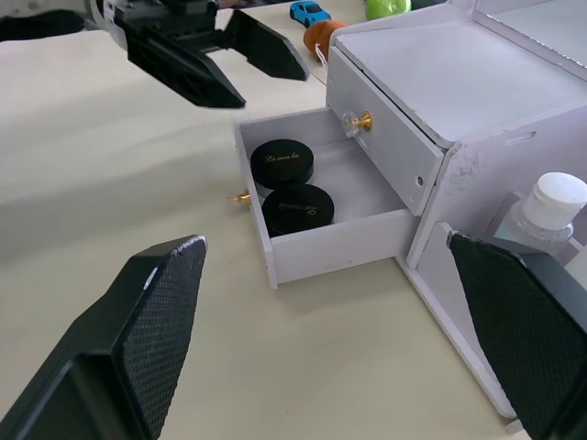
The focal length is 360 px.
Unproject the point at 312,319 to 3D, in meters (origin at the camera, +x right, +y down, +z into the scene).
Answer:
(0.012, 0.070, 0.244)

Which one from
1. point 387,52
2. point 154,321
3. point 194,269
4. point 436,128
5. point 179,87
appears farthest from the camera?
point 387,52

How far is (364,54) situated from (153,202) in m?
0.214

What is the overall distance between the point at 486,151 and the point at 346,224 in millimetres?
92

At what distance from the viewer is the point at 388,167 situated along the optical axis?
241 mm

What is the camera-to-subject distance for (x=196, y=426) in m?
0.197

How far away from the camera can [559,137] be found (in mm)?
216

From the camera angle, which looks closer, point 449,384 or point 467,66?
point 449,384

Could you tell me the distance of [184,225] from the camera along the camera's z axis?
0.989 feet

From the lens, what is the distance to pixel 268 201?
0.905 ft

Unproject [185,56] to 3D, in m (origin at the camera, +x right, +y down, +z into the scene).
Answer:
(-0.064, -0.095, 0.213)

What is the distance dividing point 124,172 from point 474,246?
337 millimetres

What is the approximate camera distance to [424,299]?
24.0 centimetres

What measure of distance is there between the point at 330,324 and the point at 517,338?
17.8 cm

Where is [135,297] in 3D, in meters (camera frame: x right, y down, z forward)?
(-0.028, 0.014, 0.063)

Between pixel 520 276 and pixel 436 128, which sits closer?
pixel 520 276

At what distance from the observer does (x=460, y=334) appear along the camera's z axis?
0.218 m

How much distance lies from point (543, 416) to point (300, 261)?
190 mm

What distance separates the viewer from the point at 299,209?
26.7 cm

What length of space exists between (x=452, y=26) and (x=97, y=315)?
1.111 ft

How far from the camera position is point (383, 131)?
23.5 centimetres

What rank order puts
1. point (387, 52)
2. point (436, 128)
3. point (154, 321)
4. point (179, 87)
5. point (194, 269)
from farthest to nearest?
point (387, 52) > point (179, 87) > point (436, 128) > point (194, 269) > point (154, 321)
